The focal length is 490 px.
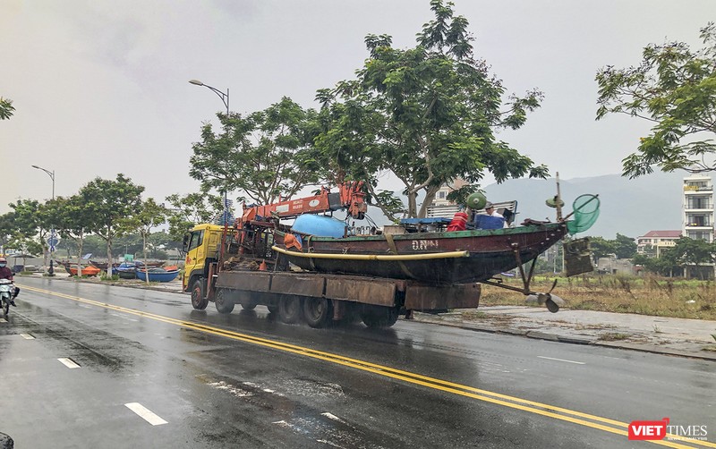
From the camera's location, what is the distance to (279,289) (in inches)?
567

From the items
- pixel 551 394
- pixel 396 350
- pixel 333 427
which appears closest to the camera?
pixel 333 427

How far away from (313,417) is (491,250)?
579cm

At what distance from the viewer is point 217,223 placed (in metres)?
21.0

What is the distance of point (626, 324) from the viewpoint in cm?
1456

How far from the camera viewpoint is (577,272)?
31.3 ft

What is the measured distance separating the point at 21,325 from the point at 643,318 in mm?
18384

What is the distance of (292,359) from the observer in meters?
8.60

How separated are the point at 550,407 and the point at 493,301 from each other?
1639cm

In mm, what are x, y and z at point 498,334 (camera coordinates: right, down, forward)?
(3752, 2937, 13086)

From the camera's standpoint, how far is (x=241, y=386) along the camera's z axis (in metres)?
6.64

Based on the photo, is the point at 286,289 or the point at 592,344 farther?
the point at 286,289

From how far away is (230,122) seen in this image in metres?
24.6

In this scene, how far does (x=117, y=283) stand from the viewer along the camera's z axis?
128ft

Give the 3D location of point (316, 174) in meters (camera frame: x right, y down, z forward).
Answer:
(-2.18, -2.60, 25.58)

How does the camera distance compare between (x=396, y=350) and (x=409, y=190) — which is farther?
(x=409, y=190)

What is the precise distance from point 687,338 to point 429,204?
9.03 meters

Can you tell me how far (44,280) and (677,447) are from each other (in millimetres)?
46781

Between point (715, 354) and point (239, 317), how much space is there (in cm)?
1252

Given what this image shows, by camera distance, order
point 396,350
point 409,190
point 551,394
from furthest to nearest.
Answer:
point 409,190 → point 396,350 → point 551,394

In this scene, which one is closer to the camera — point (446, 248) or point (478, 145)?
point (446, 248)

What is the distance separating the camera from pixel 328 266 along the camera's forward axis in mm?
13578

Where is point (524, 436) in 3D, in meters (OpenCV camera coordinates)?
(1.65, 2.10, 4.84)
